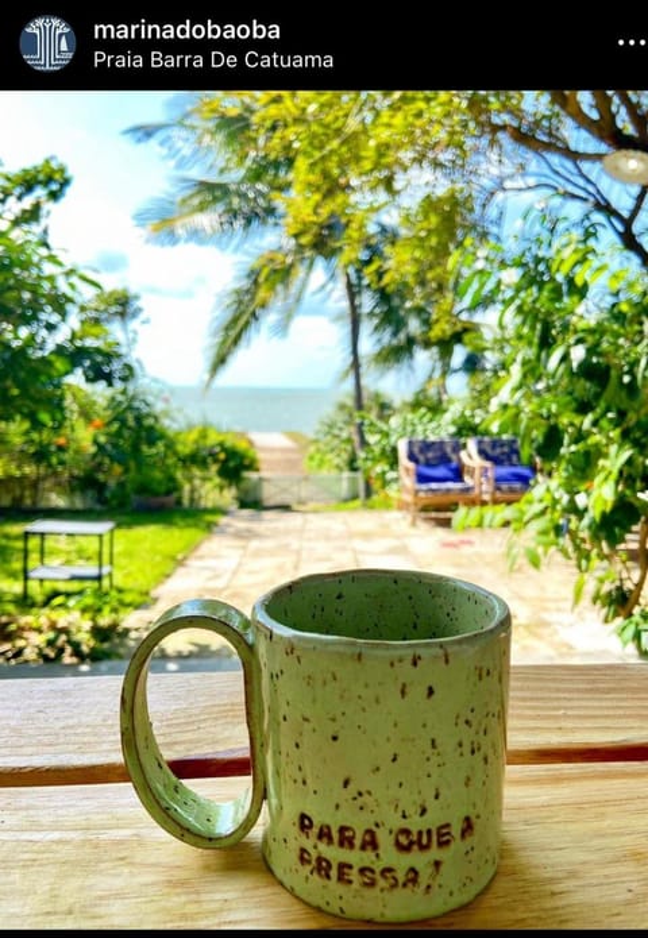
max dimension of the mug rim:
8.3 cm
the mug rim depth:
30.4 cm
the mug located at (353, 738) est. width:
12.5 cm
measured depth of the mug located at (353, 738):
30.5 cm
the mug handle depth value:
31.8 cm
